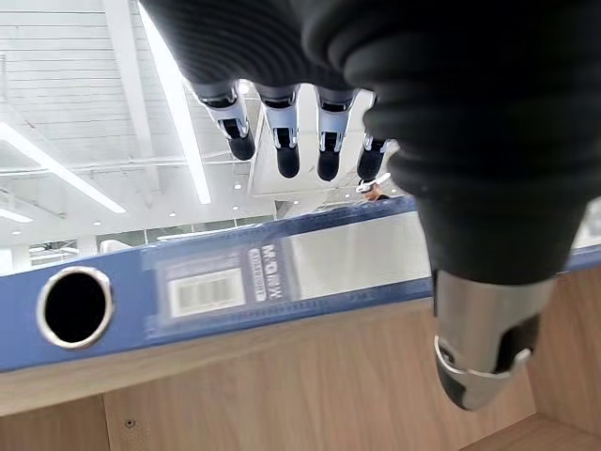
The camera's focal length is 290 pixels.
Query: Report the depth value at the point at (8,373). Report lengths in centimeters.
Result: Estimated at 11.0 centimeters.
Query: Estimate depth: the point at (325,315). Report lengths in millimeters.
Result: About 126 millimeters from the camera.
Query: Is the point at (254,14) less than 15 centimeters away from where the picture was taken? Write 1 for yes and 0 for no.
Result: 1
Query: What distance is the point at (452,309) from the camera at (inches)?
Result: Its depth is about 3.3 inches.
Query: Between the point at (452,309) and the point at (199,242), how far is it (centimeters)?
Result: Close to 10.0 centimeters.
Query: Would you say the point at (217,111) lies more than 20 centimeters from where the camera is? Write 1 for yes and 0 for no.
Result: 0
